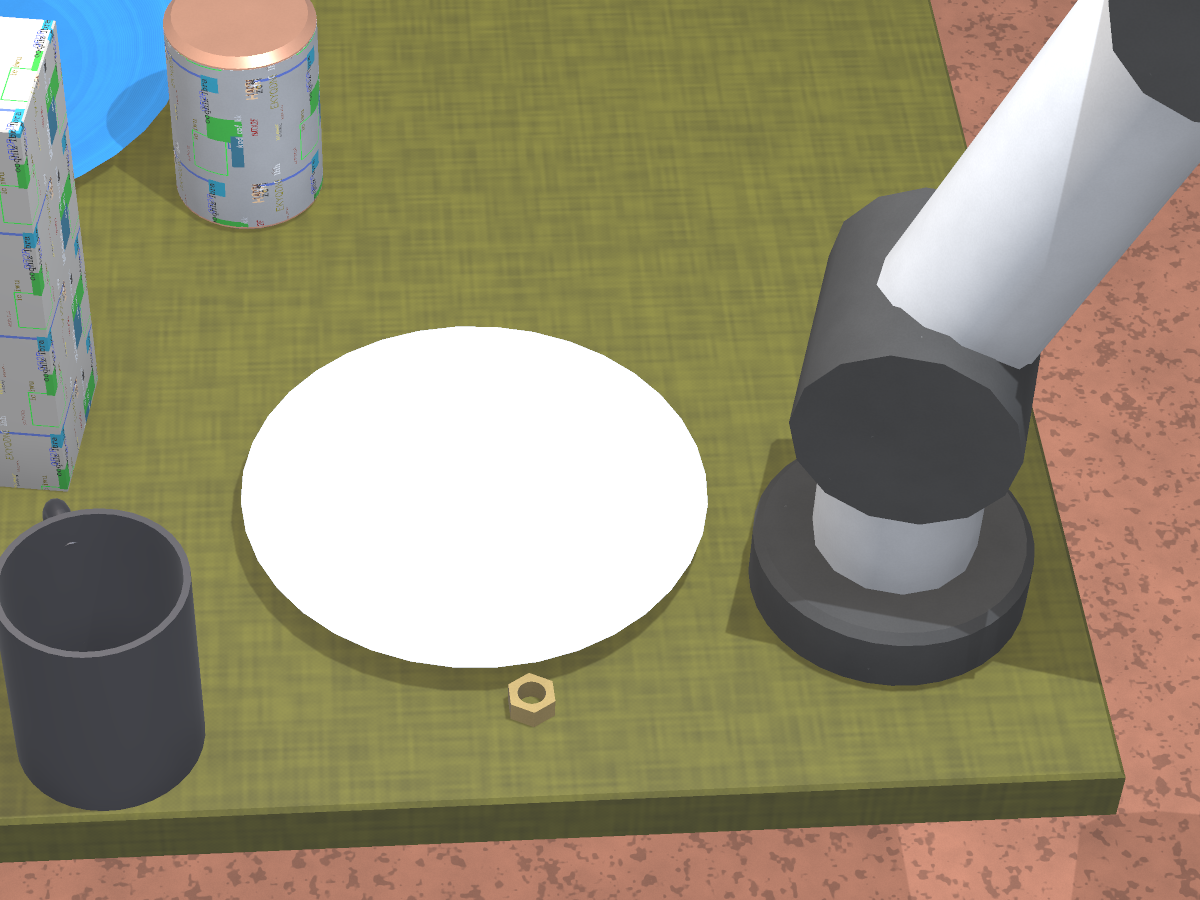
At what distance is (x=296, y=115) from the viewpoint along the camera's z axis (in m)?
1.464

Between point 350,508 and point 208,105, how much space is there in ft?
0.720

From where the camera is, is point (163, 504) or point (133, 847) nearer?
point (133, 847)

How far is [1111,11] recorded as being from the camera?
1.048m

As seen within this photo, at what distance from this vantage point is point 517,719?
1294 millimetres

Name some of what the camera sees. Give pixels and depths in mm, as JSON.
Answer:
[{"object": "can", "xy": [244, 108], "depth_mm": 1445}, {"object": "nut", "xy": [531, 689], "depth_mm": 1302}]

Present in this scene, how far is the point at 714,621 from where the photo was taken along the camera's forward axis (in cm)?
133.9

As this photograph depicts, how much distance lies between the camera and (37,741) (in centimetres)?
123.3

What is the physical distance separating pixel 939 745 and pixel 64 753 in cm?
37.1

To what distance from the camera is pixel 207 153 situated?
1.470 m

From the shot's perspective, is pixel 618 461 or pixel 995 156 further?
pixel 618 461

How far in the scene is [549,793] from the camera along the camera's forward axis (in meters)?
1.269

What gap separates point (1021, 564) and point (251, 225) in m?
0.432

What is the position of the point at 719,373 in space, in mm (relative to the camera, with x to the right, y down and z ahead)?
(58, -37, 1448)

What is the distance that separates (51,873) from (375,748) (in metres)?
0.752

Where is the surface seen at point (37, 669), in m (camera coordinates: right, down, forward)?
(-0.224, 0.087, 1.195)

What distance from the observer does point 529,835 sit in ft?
4.214

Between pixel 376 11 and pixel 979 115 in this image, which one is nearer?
pixel 376 11
